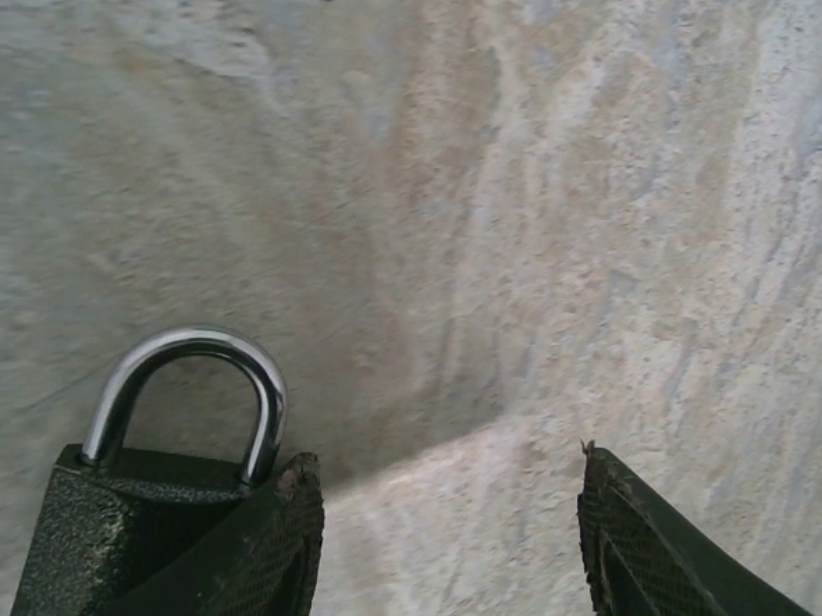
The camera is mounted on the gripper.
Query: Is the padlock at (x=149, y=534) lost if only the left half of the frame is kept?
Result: No
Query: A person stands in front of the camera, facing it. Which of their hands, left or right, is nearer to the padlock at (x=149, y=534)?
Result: Right
